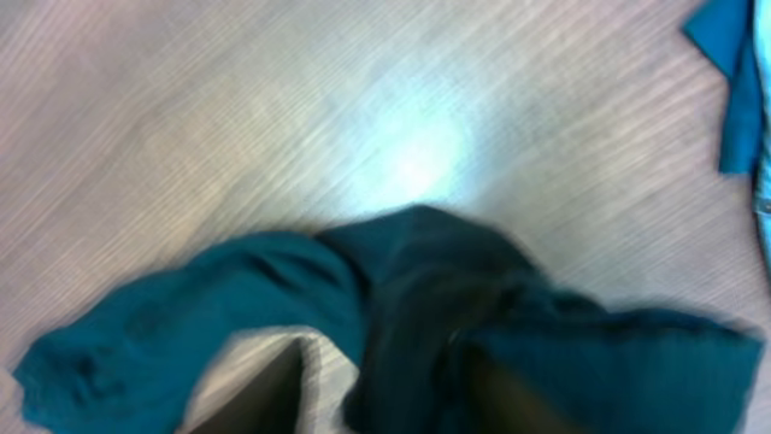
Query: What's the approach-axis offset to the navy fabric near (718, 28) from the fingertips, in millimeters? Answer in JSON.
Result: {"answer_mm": 199}
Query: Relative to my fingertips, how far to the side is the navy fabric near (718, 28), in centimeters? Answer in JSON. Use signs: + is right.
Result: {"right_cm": 20.9}
